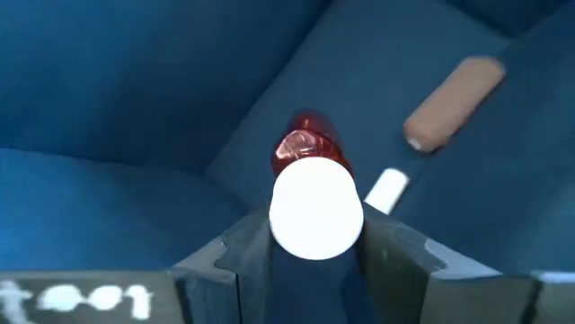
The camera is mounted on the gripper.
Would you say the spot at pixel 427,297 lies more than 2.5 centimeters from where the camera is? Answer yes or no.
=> yes
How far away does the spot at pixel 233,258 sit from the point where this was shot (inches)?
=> 2.5 inches
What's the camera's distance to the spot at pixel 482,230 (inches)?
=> 7.5 inches
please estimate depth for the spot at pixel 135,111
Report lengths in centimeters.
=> 21.0 centimeters
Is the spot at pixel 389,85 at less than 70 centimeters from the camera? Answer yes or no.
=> yes
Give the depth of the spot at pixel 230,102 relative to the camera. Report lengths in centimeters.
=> 31.2 centimeters
